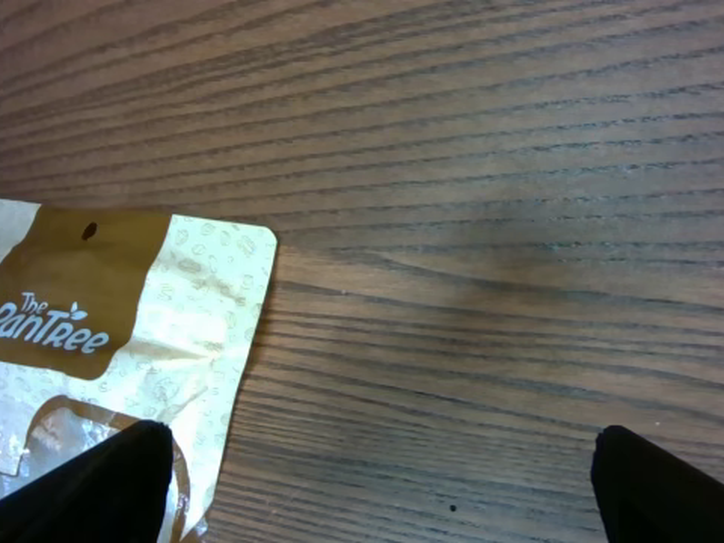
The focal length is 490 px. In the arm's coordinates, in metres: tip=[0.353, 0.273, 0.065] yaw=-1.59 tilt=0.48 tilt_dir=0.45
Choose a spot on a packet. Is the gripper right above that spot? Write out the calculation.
Packet: pixel (95, 302)
Going straight down, the gripper lands at: (433, 372)
Offset right in the image ≈ -0.121 m
Offset up in the image ≈ 0.022 m
Image right, in the arm's axes = (cos(yaw), sin(yaw)) = (cos(-1.59), sin(-1.59)) = (-0.019, -1.000)
Image up, in the arm's axes = (-sin(yaw), cos(yaw)) = (1.000, -0.019)
Move = offset right × image right + offset up × image up = -0.121 × (-0.019, -1.000) + 0.022 × (1.000, -0.019) = (0.024, 0.121) m
Target = tip + move = (0.353, 0.273) + (0.024, 0.121) = (0.377, 0.394) m
Length of the move = √(0.024² + 0.121²) = 0.123 m
Lined up (within 0.02 m)? 0.123 ≥ 0.02, so no
